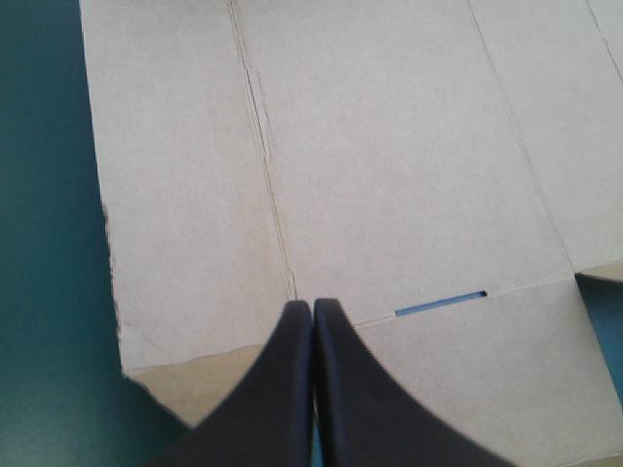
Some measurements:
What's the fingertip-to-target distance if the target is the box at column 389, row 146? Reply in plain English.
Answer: About 23.0cm.
